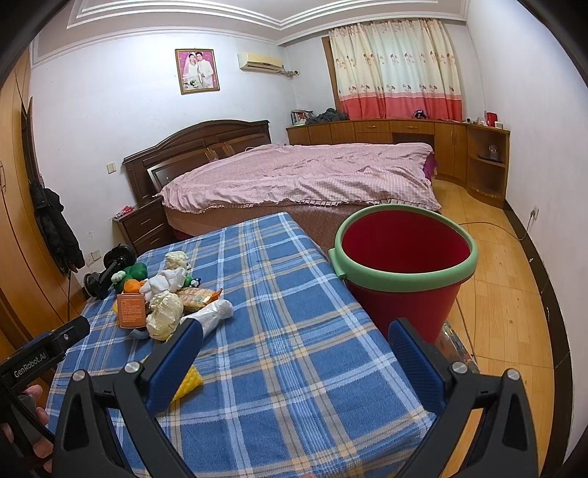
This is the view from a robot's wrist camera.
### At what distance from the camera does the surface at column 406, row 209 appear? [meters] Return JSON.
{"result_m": 0.415}

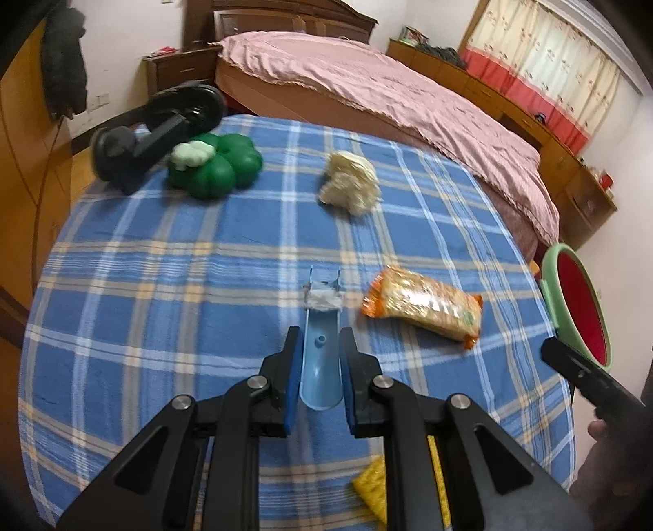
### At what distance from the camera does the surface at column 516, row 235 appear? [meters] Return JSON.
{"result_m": 0.617}

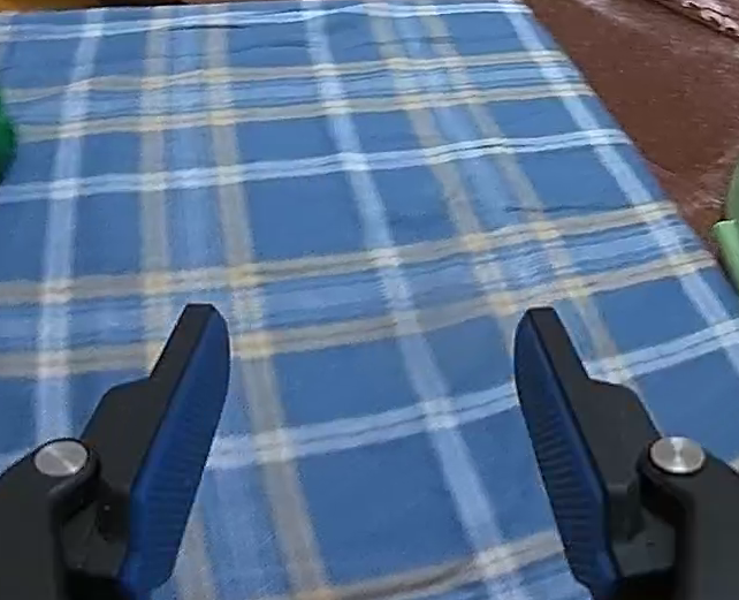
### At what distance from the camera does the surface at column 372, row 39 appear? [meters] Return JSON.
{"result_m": 0.445}

